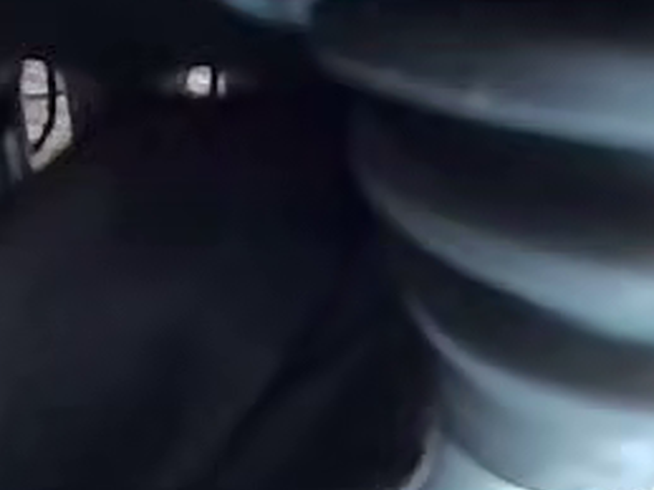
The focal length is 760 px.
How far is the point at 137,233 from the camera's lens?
77 mm

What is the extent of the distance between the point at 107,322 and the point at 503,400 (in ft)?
0.129

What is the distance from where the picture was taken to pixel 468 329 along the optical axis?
0.232 feet

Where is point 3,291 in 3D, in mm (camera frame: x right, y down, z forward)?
(-32, 4, 73)

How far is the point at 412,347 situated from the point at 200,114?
31 millimetres

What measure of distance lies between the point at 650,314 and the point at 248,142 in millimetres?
40

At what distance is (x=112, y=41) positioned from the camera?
0.285 feet

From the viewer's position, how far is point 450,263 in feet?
0.231

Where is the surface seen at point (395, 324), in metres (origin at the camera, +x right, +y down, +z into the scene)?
(0.007, 0.008, 0.077)

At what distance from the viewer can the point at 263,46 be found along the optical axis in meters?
0.081

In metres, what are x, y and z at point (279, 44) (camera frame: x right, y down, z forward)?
(-0.005, -0.019, 0.080)

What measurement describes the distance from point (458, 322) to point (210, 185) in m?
0.028

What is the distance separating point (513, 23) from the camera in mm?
57

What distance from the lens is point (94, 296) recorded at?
0.246 feet

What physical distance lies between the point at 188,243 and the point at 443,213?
26 millimetres

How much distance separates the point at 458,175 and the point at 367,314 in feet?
0.062

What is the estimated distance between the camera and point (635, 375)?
6.8cm

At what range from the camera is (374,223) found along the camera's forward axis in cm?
7.7

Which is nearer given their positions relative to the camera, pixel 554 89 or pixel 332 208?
pixel 554 89
